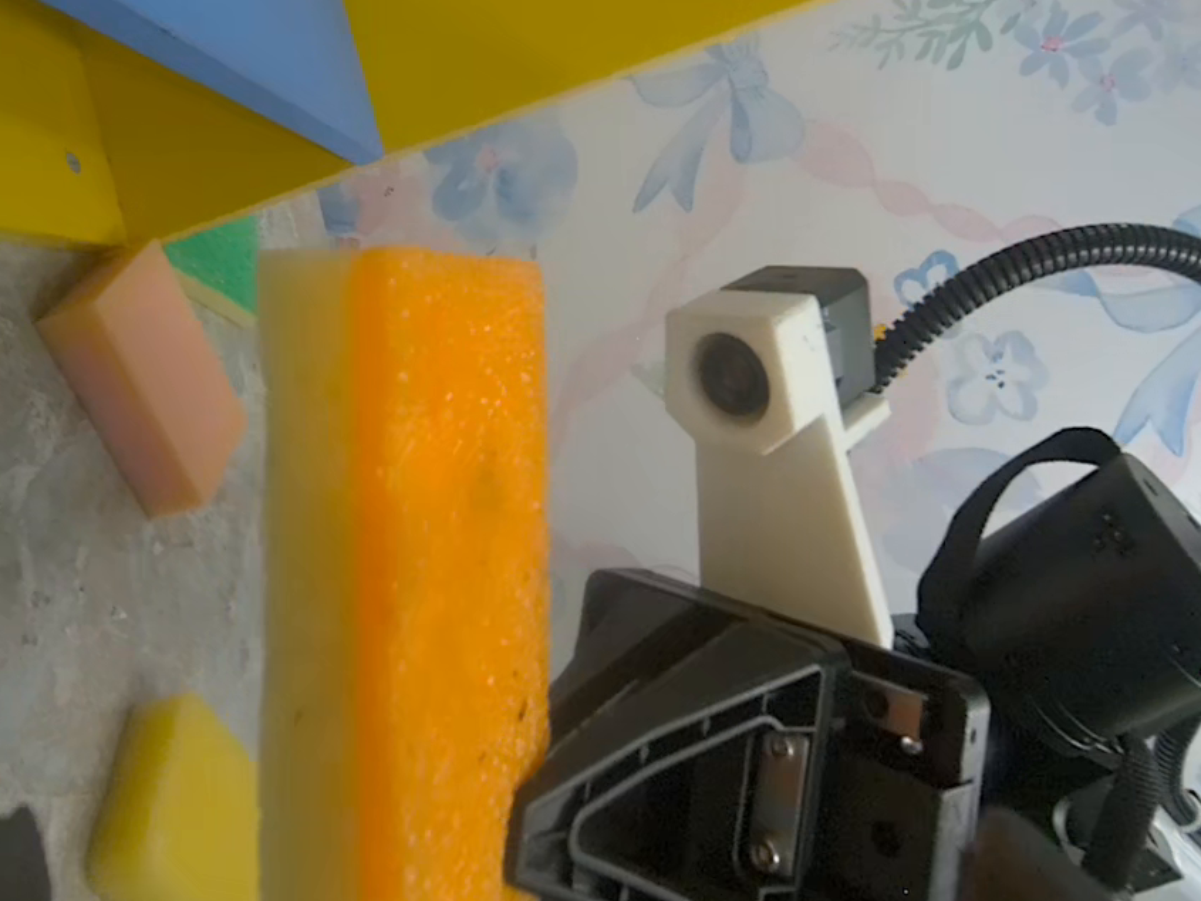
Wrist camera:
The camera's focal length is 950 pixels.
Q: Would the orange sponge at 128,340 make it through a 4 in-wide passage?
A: yes
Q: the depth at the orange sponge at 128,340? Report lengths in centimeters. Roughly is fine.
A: 41 cm
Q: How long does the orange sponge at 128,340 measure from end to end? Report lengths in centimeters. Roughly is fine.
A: 11 cm
